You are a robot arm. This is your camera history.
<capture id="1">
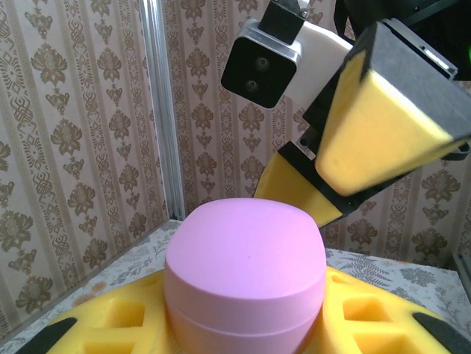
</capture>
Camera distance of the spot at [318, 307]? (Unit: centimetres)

Roughly 7.2 cm.

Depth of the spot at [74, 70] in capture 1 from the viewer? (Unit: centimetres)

Roughly 58.2 cm.

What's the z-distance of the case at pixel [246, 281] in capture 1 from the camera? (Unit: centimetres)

Roughly 6.5 cm.

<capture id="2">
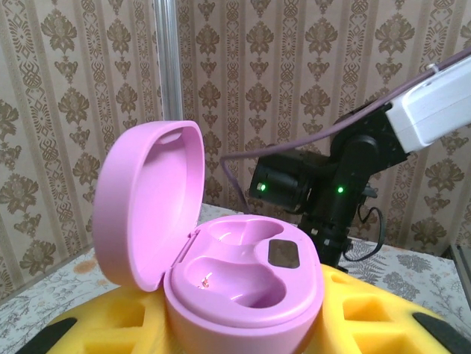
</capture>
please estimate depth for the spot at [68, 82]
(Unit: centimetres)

Roughly 56.7 cm.

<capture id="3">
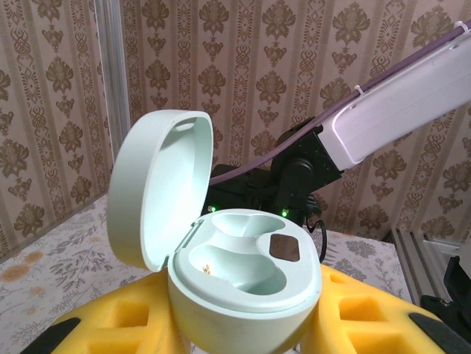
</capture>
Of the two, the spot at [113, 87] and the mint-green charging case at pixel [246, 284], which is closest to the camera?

The mint-green charging case at pixel [246, 284].

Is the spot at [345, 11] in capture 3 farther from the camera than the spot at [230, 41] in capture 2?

No.

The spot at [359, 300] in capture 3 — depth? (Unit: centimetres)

Roughly 7.2 cm.

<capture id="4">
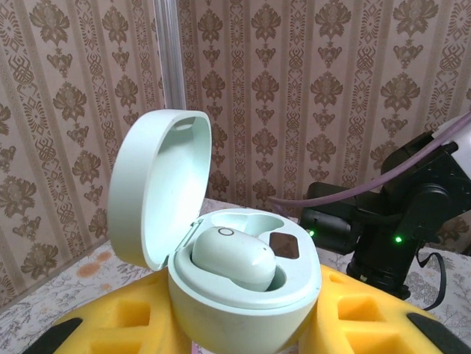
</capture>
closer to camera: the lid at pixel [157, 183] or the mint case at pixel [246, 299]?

The mint case.

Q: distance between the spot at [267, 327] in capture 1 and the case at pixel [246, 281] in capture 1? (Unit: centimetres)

Roughly 1.1 cm.

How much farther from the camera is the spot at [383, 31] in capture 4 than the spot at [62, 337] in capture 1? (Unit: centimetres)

47.4 cm.

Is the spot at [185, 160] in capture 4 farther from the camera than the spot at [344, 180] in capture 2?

No.

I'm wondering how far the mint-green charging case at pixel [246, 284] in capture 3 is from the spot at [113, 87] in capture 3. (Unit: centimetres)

Roughly 77.2 cm.

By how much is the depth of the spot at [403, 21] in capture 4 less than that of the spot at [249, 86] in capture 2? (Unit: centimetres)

20.9 cm.

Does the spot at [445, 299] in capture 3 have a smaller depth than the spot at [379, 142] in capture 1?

No.

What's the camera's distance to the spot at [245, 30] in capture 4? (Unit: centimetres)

Roughly 65.3 cm.

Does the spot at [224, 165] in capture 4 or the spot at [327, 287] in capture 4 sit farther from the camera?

The spot at [224, 165] in capture 4.

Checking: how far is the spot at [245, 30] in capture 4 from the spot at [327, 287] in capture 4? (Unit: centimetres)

Roughly 68.3 cm.

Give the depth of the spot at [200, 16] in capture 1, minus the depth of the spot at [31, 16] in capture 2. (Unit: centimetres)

20.8 cm.

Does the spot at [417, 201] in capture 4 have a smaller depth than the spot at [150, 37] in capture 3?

Yes.

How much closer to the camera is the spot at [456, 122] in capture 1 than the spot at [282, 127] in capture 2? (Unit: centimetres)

62.7 cm.

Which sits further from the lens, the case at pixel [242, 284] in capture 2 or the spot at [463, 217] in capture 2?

The spot at [463, 217] in capture 2.

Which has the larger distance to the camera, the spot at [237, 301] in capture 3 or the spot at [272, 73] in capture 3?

The spot at [272, 73] in capture 3.

